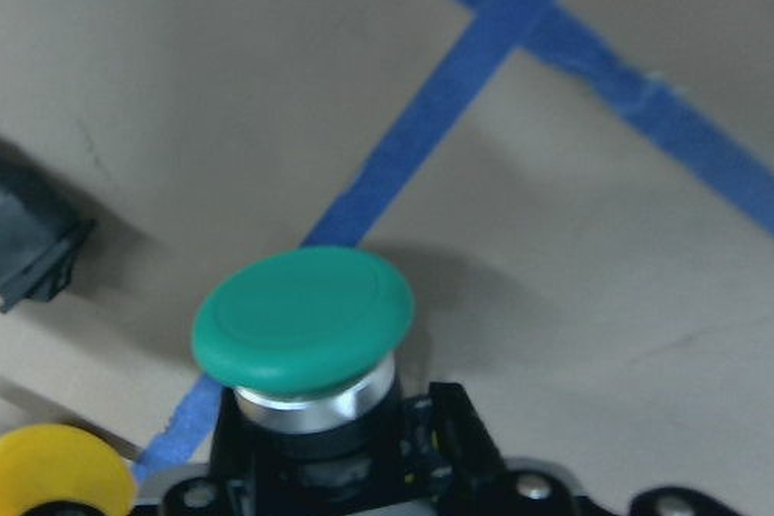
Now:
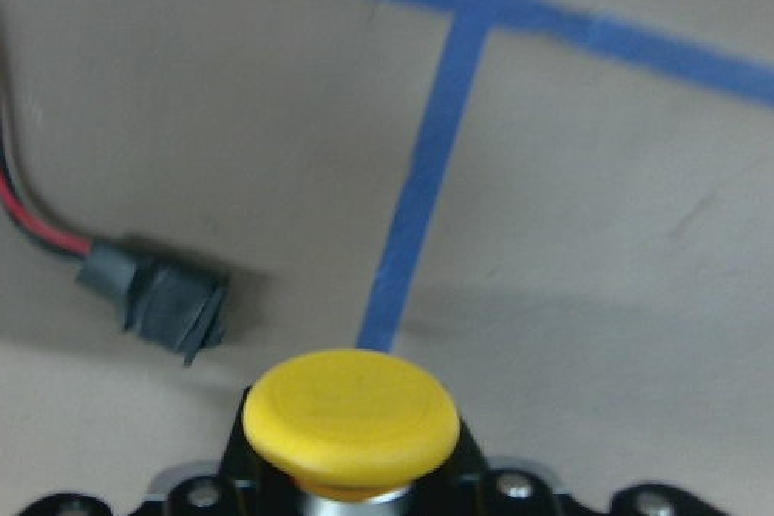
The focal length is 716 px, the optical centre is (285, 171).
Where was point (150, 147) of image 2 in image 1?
[44, 36]
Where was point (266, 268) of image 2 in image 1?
[142, 228]
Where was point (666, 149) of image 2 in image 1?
[664, 266]
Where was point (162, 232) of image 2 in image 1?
[30, 143]
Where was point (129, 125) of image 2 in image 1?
[24, 0]
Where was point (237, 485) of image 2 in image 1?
on the gripper
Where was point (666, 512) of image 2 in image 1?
on the gripper
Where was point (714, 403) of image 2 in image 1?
out of view
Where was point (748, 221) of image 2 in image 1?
[719, 378]
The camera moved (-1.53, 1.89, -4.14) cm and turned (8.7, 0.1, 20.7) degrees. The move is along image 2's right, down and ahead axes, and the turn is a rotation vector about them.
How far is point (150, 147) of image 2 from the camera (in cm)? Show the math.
Same point in image 1: (44, 36)
Lens distortion: small
Corrected for the turn = (44, 36) rotated by (-8.7, -0.1, -20.7) degrees = (32, 237)
Disparity in x = 32 - 150 = -118 px
Pixels from centre = 32 - 285 = -253 px
Depth = (focal length * move right - pixels from centre * move ahead) / disparity = (716 * (-1.53) - (-253) * (-4.14)) / (-118) = (-1095.48 - 1047.42) / (-118) = -2142.9 / (-118) = 18.2 cm
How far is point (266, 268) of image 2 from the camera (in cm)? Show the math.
Same point in image 1: (142, 228)
Lens distortion: small
Corrected for the turn = (142, 228) rotated by (-8.7, -0.1, -20.7) degrees = (187, 386)
Disparity in y = 386 - 268 = 118 px
Pixels from centre = 386 - 171 = 215 px
Depth = (focal length * move down - pixels from centre * move ahead) / disparity = (716 * 1.89 - 215 * (-4.14)) / 118 = (1353.24 - (-890.1)) / 118 = 2243.34 / 118 = 19.0 cm
